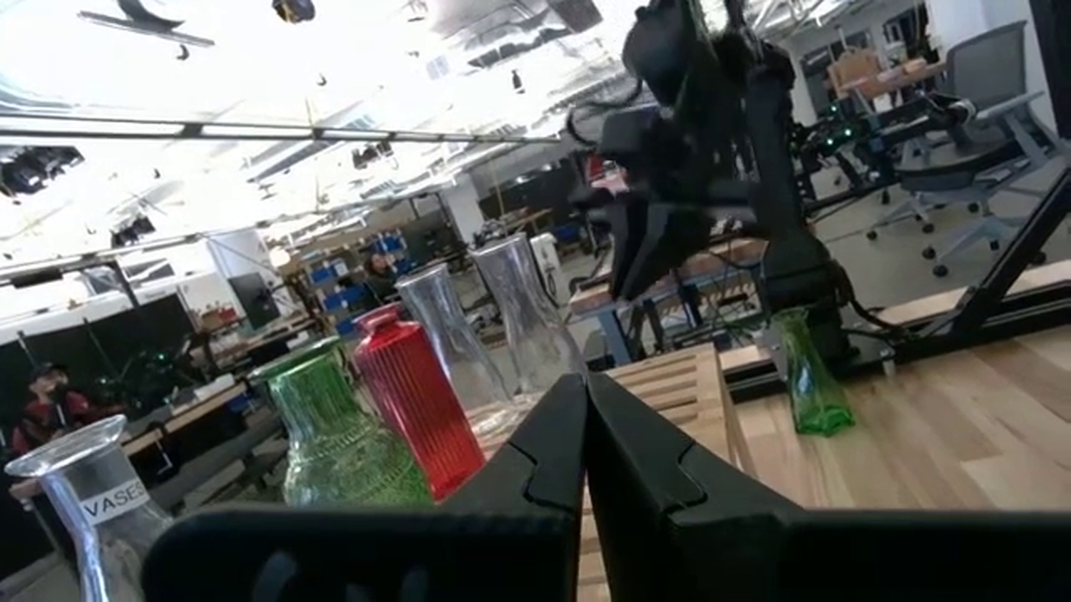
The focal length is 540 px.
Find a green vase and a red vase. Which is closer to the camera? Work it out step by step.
Green vase: pixel (824, 417), depth ≈ 55.9 cm
Red vase: pixel (395, 360), depth ≈ 35.9 cm
Depths: 35.9 < 55.9
Closer to the camera: red vase
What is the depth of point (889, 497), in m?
0.444
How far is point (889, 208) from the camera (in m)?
4.072
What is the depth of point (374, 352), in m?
0.356
